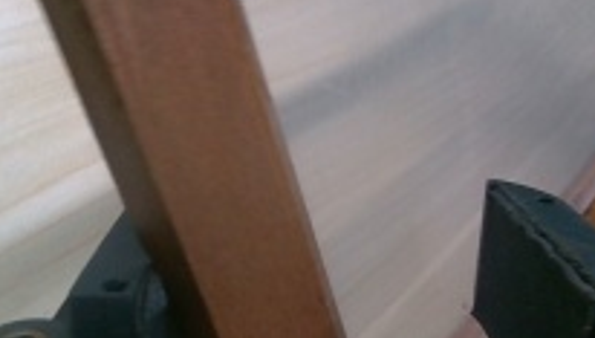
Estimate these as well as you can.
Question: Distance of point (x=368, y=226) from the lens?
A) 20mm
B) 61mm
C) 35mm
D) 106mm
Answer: D) 106mm

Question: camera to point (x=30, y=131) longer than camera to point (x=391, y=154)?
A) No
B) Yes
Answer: B) Yes

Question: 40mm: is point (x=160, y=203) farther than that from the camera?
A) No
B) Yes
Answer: B) Yes

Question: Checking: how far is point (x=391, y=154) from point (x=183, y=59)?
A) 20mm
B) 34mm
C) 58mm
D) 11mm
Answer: C) 58mm

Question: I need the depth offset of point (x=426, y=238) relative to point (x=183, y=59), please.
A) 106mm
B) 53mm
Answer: B) 53mm

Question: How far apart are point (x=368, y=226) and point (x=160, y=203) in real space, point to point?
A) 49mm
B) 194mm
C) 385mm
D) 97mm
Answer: A) 49mm

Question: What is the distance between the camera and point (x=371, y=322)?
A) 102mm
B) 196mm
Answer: A) 102mm

